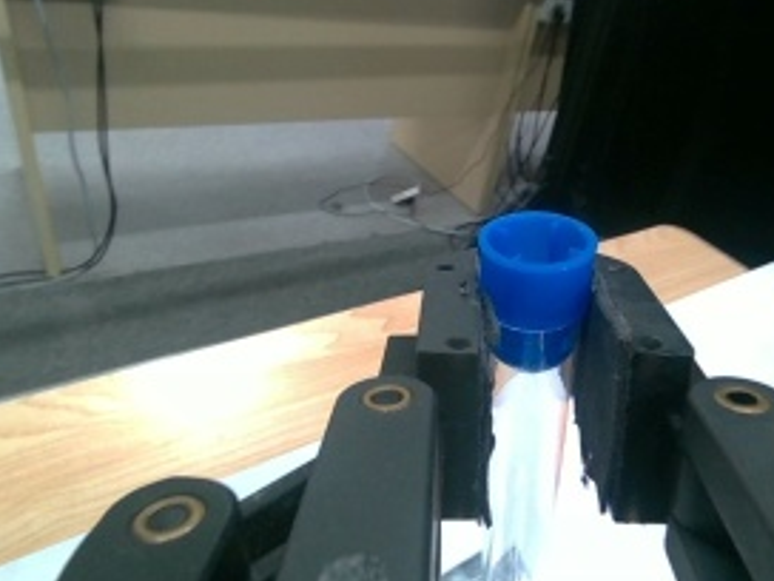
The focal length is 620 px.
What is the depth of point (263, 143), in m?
2.086
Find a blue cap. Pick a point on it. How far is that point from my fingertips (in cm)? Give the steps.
Where the fingertips would meet: at (517, 307), depth ≈ 11.2 cm
Blue cap: at (536, 246), depth ≈ 10.1 cm
Forward = object depth - fingertip depth = 10.1 - 11.2 = -1.1 cm
Right of the fingertips ≈ 0.2 cm
Down from the fingertips ≈ -1.0 cm
Distance = √(forward² + right² + down²) = √((-1.1)² + 0.2² + (-1.0)²) = 1.5 cm
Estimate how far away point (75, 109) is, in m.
1.176
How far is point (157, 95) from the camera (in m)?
1.251
